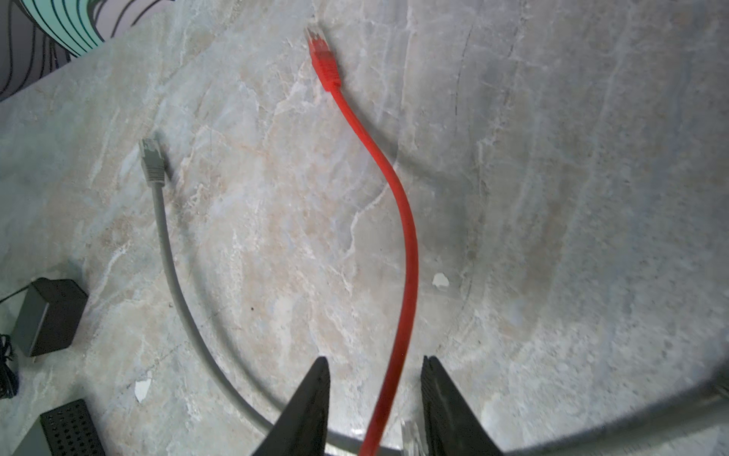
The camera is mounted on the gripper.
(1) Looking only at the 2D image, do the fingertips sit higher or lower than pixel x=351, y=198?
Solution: lower
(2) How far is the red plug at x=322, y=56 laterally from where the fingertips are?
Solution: 1.2 inches left
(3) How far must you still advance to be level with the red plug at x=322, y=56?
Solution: roughly 5.3 inches
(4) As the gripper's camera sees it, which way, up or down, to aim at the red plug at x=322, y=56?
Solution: up
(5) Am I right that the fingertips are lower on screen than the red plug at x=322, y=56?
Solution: yes
